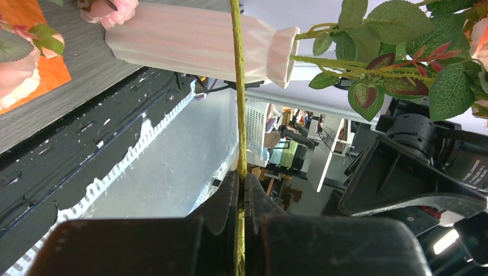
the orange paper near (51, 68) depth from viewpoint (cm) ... 26.4
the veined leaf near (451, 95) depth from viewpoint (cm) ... 17.5
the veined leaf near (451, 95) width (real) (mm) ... 28
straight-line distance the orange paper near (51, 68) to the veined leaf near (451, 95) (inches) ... 14.5
